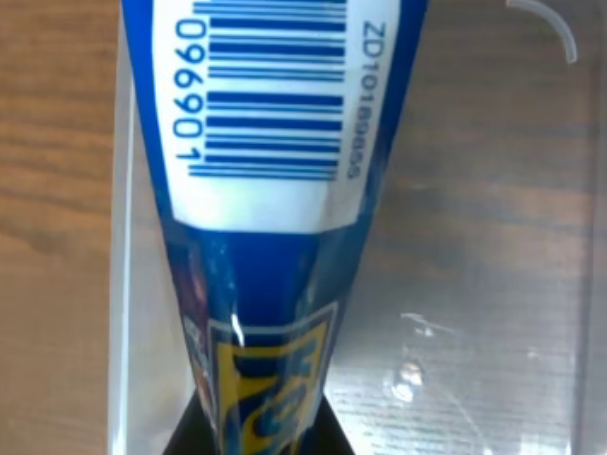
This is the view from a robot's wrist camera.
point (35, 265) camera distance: 24cm
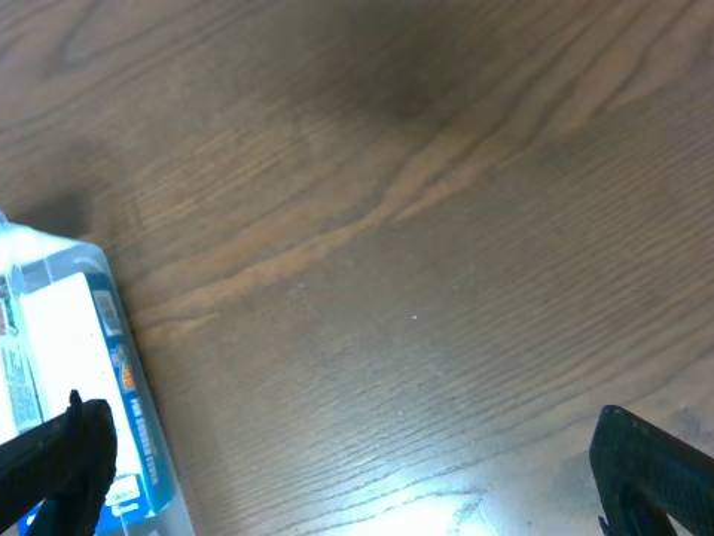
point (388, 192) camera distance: 33cm
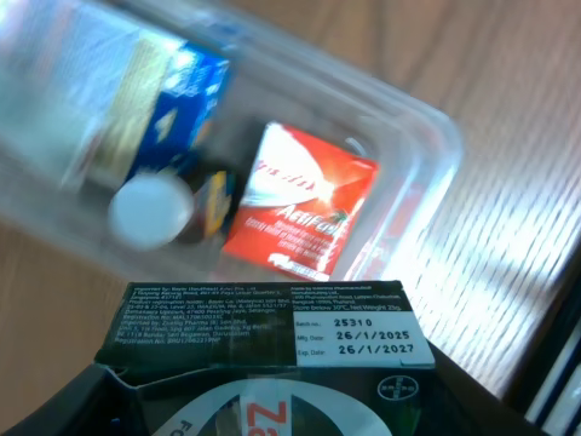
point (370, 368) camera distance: 7cm
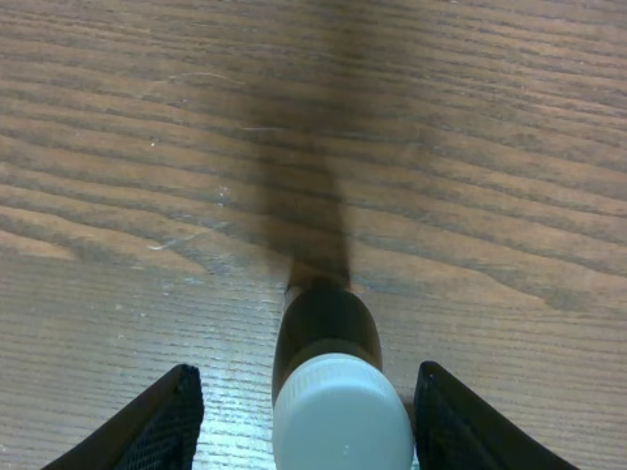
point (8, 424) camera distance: 19cm
